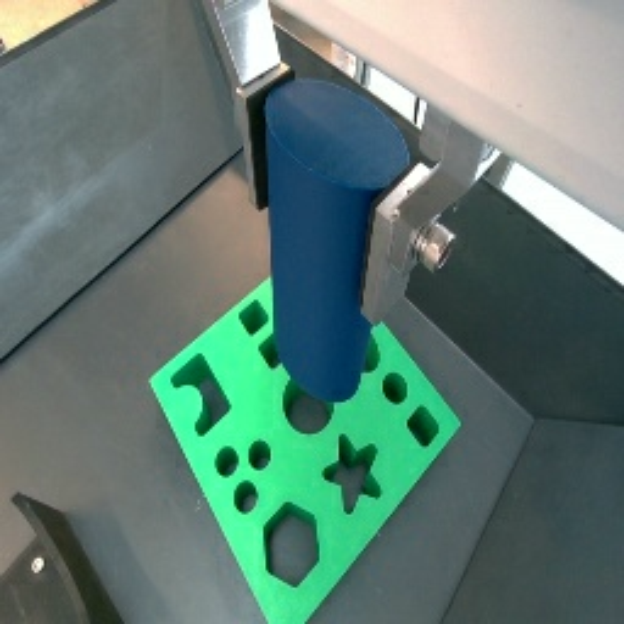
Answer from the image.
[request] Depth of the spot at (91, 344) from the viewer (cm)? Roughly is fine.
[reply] The camera is 46 cm from the spot at (91, 344).
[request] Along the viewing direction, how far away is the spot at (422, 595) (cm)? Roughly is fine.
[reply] The depth is 37 cm.
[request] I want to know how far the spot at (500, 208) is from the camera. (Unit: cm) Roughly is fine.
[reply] I'd estimate 38 cm.
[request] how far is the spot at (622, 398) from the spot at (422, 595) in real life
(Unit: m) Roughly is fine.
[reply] Around 0.24 m, point to point.
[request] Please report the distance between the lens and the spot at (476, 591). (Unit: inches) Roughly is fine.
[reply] I'd say 14 in.
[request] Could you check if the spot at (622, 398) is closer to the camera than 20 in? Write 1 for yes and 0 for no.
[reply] 1
